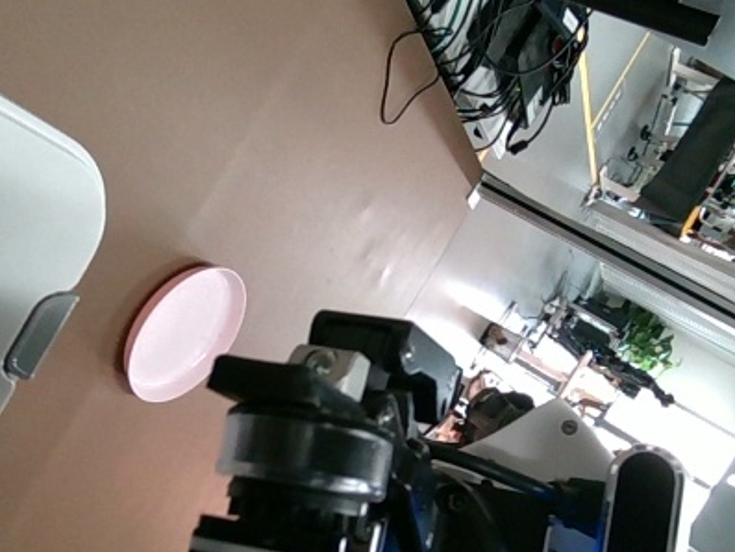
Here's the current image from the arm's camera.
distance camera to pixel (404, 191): 1.25m
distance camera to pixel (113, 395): 0.83m
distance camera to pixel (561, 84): 1.45m
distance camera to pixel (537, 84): 1.40m
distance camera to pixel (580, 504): 0.24m
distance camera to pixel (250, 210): 0.89m
